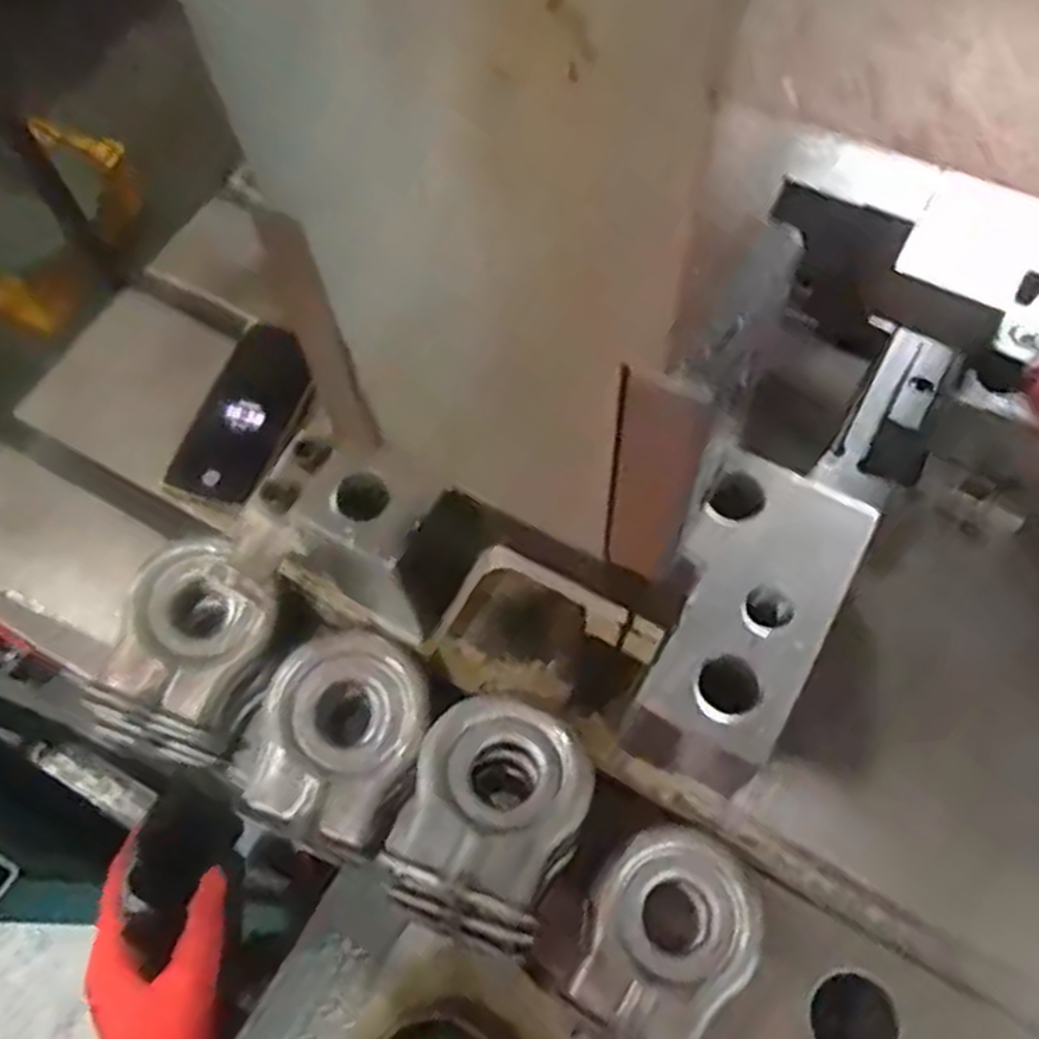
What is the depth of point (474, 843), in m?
0.480
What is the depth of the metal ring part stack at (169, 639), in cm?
58.2
